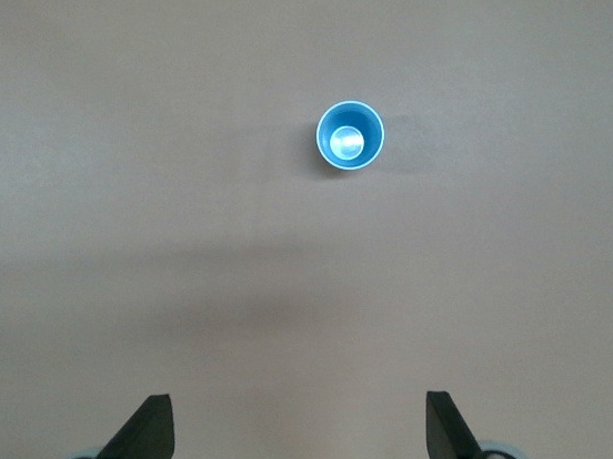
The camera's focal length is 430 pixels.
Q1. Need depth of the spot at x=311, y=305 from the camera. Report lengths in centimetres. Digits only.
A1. 64.3

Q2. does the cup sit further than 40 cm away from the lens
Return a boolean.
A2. True

